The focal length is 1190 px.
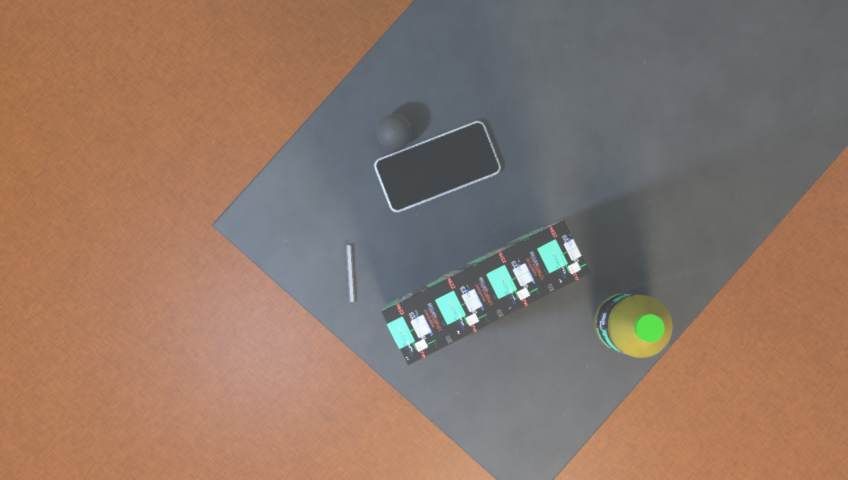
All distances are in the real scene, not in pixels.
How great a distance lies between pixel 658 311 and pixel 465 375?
25.7cm

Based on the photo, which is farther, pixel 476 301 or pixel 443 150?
pixel 443 150

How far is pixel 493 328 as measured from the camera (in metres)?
1.441

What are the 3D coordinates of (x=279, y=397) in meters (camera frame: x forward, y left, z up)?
(2.361, 0.286, -0.312)

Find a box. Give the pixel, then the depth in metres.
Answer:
[484, 291], 1.161 metres

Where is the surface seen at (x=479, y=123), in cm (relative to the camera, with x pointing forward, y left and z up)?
(144.0, -6.7, 14.1)

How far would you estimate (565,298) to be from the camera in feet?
4.736

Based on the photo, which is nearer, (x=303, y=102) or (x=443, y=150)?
(x=443, y=150)

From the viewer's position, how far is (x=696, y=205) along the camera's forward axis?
4.754ft

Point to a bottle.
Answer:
(633, 324)

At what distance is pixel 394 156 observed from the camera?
4.716ft

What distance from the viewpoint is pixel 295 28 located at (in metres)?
2.384

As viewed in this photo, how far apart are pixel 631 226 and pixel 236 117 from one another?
1143 mm

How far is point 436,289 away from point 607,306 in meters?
0.306

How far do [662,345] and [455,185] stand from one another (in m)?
0.313

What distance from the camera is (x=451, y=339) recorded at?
3.804ft

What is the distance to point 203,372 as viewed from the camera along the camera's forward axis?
7.745ft

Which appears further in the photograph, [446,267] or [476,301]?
[446,267]

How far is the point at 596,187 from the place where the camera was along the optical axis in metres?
1.448
